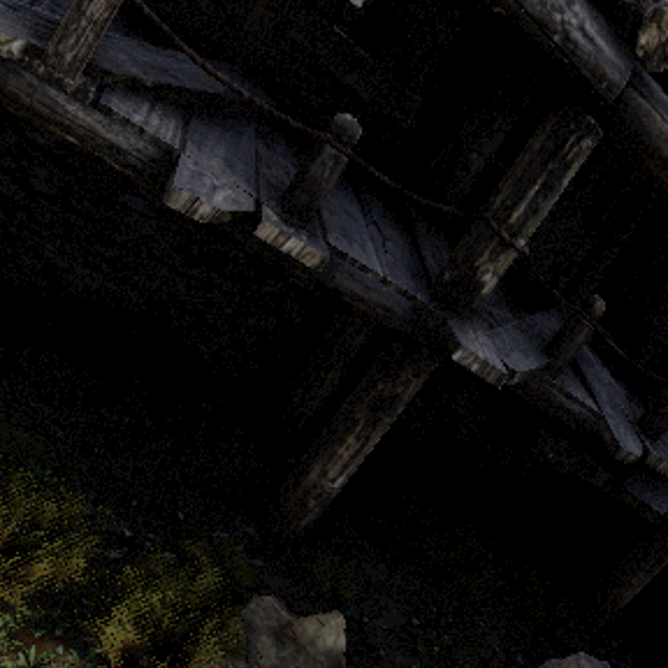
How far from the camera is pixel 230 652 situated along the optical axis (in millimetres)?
5080

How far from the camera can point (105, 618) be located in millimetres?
4861

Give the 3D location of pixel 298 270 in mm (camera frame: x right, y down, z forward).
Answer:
(-201, -409, 5624)

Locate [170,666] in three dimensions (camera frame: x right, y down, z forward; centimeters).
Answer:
(-108, 224, 496)

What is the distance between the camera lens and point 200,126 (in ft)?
19.3

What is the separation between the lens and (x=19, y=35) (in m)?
4.87

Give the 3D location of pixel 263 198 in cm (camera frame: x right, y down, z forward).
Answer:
(-41, -86, 548)

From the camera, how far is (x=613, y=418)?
689cm

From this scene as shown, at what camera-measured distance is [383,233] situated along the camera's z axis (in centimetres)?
670

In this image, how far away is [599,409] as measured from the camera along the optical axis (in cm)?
691

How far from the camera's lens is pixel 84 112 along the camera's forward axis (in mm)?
5082

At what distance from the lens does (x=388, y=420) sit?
6.38m
